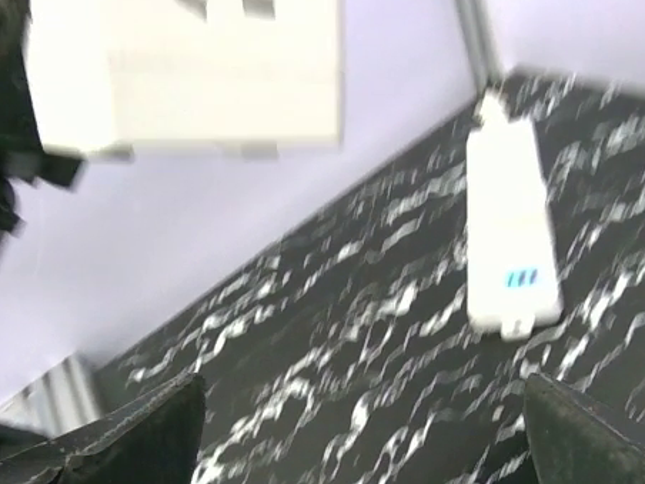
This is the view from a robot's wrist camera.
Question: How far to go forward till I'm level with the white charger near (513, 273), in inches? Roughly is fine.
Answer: Around 11 inches to go.

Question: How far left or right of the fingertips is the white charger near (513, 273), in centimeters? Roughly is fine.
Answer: That's 13 centimeters right.

